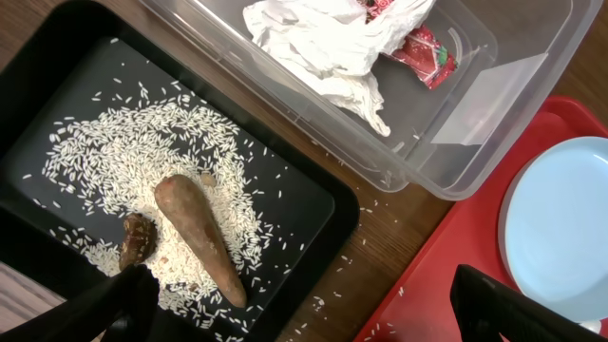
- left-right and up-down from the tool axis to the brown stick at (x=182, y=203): left: 0.091 meters, down: 0.051 meters
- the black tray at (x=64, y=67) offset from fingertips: left: 0.193 meters, up: 0.039 meters, forward: 0.185 meters
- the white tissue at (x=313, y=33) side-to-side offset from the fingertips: right: 0.008 meters
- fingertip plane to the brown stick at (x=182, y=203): 0.127 meters
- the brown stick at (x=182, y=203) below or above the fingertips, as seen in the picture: above
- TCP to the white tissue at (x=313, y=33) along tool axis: 0.206 meters
